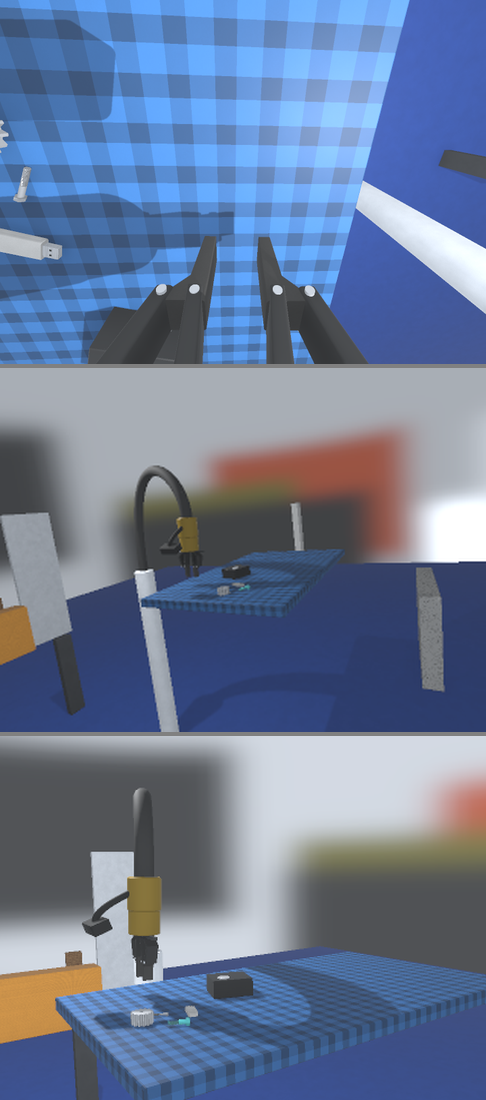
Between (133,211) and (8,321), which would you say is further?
(8,321)

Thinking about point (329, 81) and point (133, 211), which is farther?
point (133, 211)

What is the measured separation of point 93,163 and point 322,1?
0.186 meters

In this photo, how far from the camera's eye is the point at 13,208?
154mm

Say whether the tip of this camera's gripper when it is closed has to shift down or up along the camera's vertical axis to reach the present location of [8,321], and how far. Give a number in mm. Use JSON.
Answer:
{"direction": "down", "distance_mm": 96}

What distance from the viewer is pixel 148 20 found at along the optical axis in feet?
0.377

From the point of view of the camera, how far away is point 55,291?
18.6 centimetres

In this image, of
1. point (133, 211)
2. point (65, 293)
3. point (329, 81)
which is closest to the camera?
point (329, 81)

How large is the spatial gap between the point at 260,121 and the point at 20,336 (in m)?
0.333

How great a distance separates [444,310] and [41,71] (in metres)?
2.561

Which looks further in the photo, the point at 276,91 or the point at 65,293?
the point at 65,293

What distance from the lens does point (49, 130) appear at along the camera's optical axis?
0.134m

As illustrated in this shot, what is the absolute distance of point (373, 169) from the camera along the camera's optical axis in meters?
1.109

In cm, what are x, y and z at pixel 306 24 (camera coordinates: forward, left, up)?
(11.9, -3.9, 9.7)

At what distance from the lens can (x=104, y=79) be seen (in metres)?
0.125

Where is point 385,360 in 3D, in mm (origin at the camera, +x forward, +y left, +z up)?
(1797, -1322, -1668)

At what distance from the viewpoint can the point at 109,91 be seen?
0.127m

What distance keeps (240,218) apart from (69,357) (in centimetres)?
26.6

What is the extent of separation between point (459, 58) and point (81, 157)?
4.948 feet

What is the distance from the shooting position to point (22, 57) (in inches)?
4.67

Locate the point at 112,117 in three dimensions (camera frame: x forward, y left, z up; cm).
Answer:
(13.3, 9.0, 4.4)

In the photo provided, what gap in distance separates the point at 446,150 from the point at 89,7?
1.554 metres

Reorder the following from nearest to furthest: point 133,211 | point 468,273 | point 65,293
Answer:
point 133,211
point 65,293
point 468,273

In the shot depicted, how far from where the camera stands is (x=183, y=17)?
115 millimetres

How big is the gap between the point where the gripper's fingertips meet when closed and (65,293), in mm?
188

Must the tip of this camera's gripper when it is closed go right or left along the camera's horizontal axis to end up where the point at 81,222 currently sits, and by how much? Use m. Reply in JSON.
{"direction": "left", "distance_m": 0.130}

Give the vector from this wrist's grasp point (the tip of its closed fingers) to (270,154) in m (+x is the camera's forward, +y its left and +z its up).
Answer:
(0.015, -0.025, 0.067)
